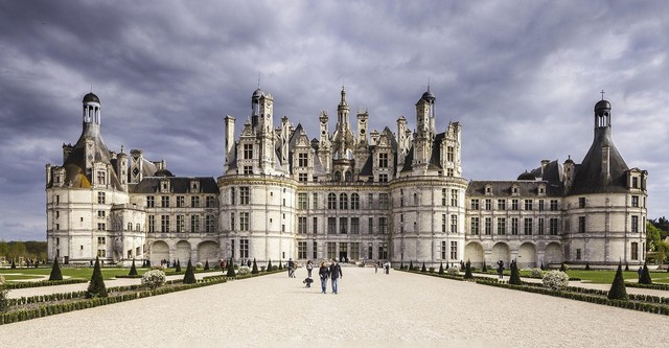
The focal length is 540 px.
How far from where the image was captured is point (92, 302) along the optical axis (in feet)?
77.2

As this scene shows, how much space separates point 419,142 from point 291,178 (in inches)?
736

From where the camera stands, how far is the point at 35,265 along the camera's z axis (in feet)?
218

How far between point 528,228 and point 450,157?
16128 mm

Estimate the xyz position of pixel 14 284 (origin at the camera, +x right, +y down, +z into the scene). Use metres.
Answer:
(-18.80, 6.50, 31.61)

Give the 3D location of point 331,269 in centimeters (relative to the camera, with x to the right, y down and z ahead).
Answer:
(-15, 550, 3114)

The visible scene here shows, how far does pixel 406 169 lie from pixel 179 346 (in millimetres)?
62142

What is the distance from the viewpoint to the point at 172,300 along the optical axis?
26734 millimetres

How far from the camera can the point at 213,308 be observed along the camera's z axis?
23031 millimetres

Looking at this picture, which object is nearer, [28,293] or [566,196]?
[28,293]

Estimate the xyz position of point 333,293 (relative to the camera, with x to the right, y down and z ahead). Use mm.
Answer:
(-30, 6868, 31047)

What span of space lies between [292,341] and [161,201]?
6839 cm

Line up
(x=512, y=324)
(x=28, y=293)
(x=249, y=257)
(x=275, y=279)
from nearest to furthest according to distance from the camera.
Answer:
(x=512, y=324), (x=28, y=293), (x=275, y=279), (x=249, y=257)

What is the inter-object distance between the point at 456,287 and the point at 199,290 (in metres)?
16.7

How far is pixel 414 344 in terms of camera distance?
15328mm

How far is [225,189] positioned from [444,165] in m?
30.3

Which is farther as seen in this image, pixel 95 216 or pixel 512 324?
pixel 95 216

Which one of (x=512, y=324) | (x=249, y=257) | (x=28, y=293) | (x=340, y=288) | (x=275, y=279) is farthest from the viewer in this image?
(x=249, y=257)

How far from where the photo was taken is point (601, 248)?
7094cm

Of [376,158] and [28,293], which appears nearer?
[28,293]

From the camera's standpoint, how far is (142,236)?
7700cm

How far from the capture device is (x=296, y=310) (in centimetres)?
2245

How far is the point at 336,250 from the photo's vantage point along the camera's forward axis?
7875 centimetres
